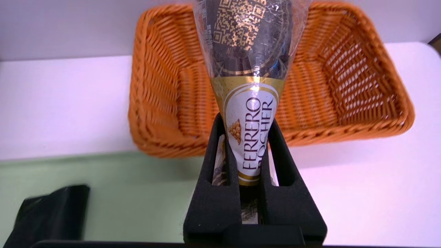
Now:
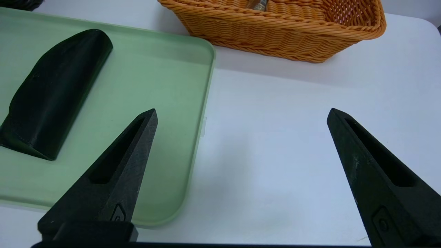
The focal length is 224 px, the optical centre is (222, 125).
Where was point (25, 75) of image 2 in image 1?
out of view
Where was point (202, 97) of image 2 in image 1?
hidden
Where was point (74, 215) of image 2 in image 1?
on the gripper
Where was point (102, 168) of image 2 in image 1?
on the gripper
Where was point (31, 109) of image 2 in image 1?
out of view
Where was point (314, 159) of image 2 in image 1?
out of view
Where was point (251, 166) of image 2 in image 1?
out of view
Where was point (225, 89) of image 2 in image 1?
hidden
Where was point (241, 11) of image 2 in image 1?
hidden
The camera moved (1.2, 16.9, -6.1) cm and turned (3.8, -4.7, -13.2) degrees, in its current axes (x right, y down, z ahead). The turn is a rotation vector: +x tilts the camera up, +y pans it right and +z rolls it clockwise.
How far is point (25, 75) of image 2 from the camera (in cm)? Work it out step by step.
Same point in image 1: out of view, so can't triangulate
Depth by eye ~ 30.5 cm
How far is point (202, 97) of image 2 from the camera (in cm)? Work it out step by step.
Same point in image 1: hidden, so can't triangulate
Depth by eye ~ 30.9 cm
